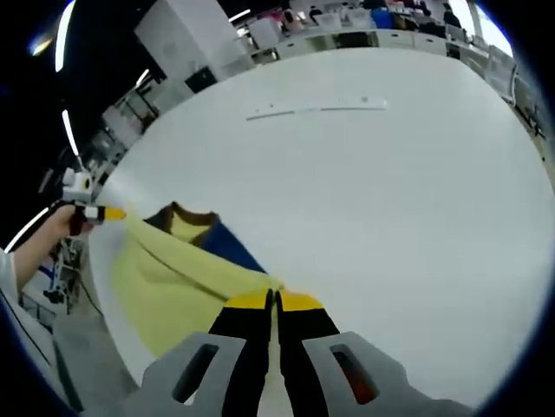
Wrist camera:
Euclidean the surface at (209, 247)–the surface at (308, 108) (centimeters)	29.3
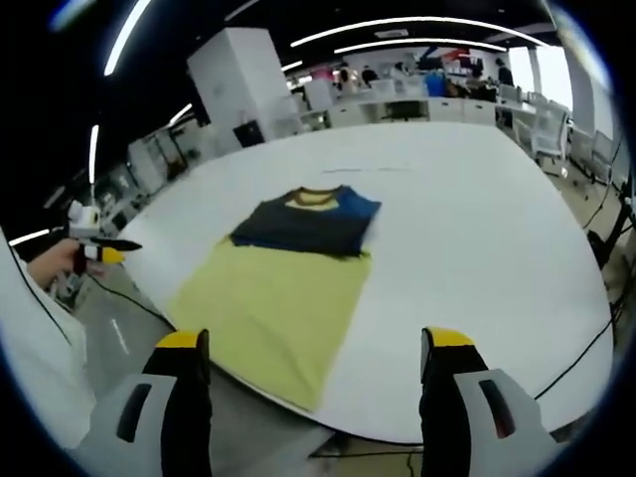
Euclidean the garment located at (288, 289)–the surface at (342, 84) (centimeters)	491.0
